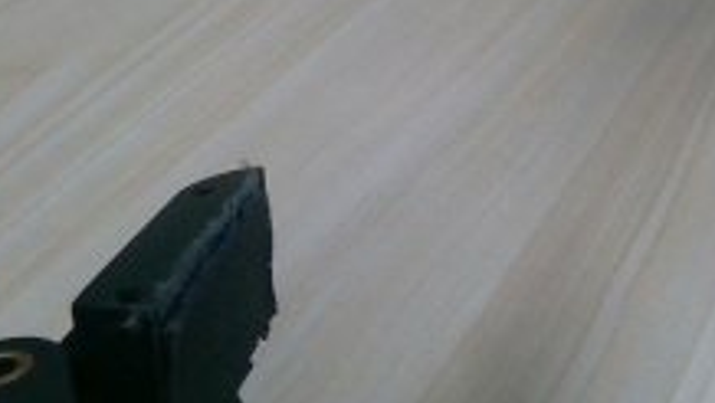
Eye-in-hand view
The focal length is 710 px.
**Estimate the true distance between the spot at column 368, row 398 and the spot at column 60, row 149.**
0.098 meters

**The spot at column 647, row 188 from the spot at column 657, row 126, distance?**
0.024 meters

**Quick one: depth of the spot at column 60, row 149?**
0.184 meters

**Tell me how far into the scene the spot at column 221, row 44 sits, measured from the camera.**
0.207 meters

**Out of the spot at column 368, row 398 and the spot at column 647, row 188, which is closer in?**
The spot at column 368, row 398

